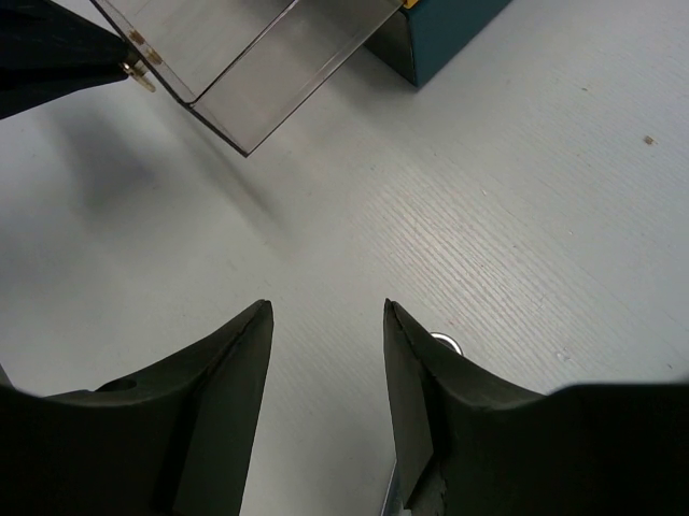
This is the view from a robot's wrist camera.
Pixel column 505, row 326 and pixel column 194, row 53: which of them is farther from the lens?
Farther: pixel column 194, row 53

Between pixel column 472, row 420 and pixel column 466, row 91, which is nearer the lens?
Pixel column 472, row 420.

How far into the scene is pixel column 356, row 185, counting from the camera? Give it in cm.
32.1 centimeters from the camera.

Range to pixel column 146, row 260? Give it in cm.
34.9 centimeters.

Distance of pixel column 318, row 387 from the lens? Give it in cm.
The camera is 29.8 centimeters from pixel column 318, row 387.

